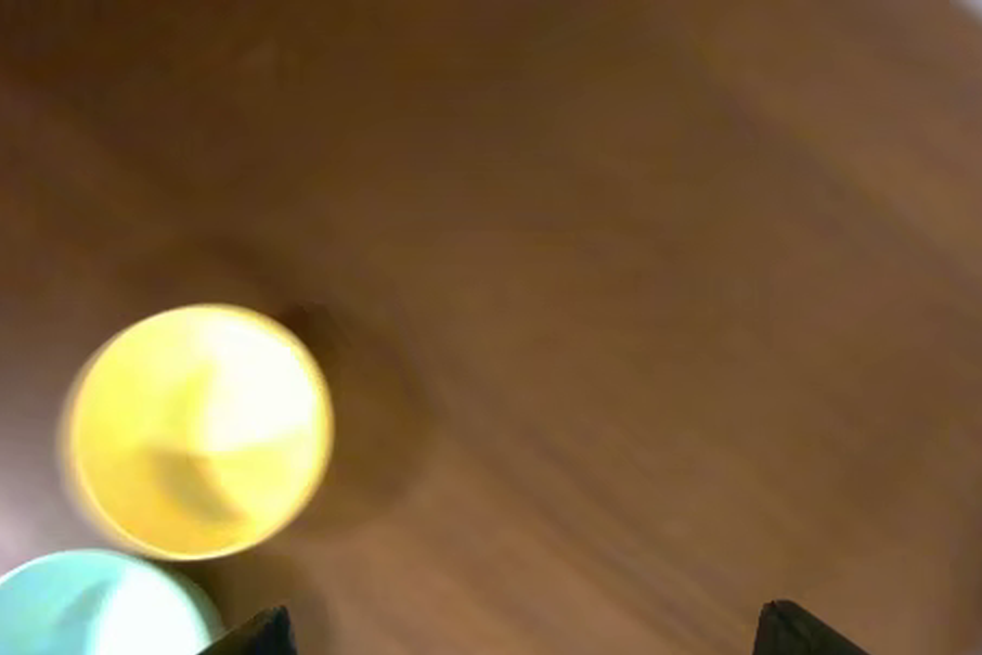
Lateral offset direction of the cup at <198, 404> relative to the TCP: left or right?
left

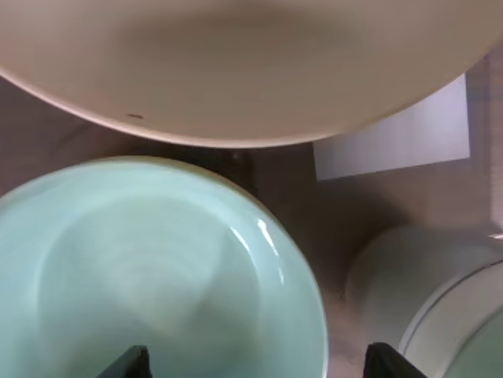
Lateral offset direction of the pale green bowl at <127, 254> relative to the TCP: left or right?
left

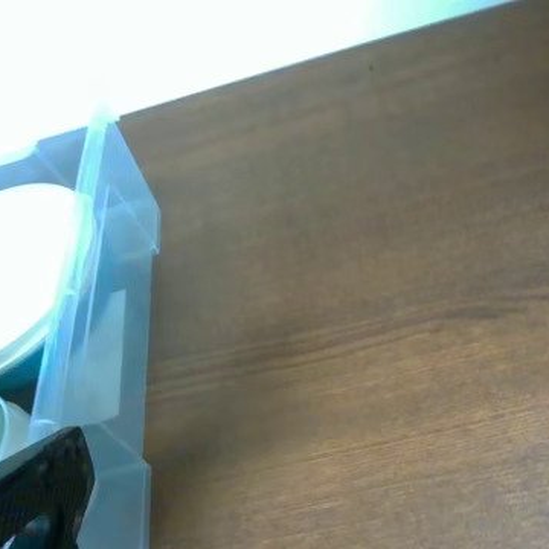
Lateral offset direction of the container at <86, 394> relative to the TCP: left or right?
left

